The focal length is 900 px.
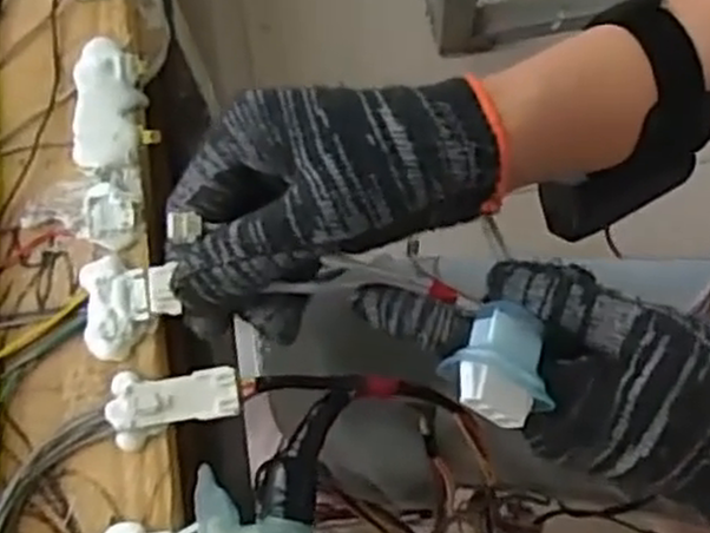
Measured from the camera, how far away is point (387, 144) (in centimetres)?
30.1

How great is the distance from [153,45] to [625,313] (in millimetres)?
213

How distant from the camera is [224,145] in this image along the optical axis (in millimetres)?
311

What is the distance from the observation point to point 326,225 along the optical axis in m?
0.296

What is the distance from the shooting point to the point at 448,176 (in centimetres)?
30.6

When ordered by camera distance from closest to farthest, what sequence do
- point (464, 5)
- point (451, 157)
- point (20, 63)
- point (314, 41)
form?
point (451, 157) → point (20, 63) → point (464, 5) → point (314, 41)

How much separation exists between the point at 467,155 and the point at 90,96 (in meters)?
0.141

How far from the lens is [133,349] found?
0.316m

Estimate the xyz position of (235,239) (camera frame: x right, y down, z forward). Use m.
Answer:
(-0.040, -0.009, 0.305)

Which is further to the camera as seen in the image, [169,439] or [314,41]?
[314,41]

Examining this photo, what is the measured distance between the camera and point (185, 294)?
31.0 centimetres

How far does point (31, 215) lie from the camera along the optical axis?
12.92 inches

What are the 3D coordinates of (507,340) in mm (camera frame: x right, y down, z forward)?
(51, 24, 299)

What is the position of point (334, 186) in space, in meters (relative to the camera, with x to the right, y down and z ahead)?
(-0.007, -0.026, 0.295)

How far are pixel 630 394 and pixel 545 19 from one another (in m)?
0.786

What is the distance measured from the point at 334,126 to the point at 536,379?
0.109 m

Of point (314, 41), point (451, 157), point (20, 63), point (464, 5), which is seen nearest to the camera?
point (451, 157)

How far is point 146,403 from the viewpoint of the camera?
0.988 ft

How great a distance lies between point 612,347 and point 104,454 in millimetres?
181

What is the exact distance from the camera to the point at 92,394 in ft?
1.035

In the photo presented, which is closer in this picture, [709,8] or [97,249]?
[97,249]

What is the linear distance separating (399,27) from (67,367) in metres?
0.997
